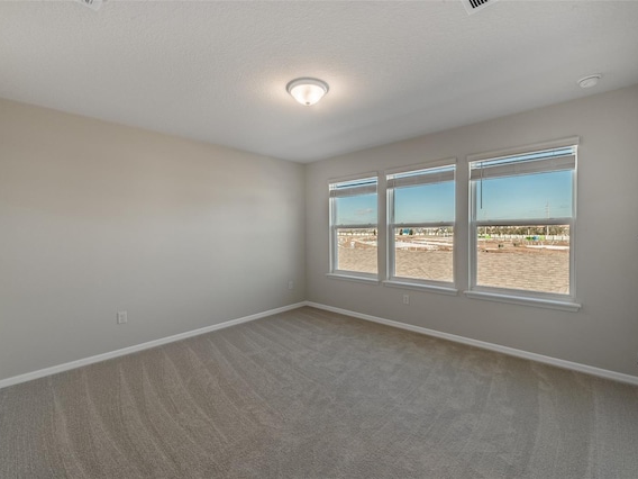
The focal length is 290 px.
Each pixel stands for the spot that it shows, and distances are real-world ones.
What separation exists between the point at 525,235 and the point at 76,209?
466 centimetres

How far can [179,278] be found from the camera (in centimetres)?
371

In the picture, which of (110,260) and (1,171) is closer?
(1,171)

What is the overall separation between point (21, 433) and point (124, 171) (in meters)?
2.45

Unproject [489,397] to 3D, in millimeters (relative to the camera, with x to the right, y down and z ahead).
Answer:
(1353, 1258, 2340)

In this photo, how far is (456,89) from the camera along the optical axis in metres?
2.56

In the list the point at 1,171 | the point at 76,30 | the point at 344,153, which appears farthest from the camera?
the point at 344,153

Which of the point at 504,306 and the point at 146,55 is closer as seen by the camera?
the point at 146,55

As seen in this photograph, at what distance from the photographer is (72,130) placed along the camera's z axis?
293 centimetres

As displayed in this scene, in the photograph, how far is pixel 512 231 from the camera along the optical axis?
321 cm

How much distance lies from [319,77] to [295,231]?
3091 millimetres

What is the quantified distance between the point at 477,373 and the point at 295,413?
173 cm

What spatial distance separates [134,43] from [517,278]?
3.97m

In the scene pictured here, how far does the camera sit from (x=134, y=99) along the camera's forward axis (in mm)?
2668

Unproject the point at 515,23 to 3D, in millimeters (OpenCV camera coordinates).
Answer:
(1166, -1288, 1752)

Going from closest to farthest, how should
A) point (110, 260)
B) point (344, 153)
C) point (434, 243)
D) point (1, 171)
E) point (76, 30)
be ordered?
point (76, 30), point (1, 171), point (110, 260), point (434, 243), point (344, 153)

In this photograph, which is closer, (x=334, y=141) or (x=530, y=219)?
(x=530, y=219)

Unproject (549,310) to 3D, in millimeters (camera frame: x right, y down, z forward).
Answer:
(2293, 711, 2925)

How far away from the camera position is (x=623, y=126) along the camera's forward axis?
255 centimetres

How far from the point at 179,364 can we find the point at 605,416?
11.7 ft

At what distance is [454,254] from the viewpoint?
3.57m

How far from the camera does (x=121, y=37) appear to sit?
183cm

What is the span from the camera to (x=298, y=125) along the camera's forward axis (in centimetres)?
341
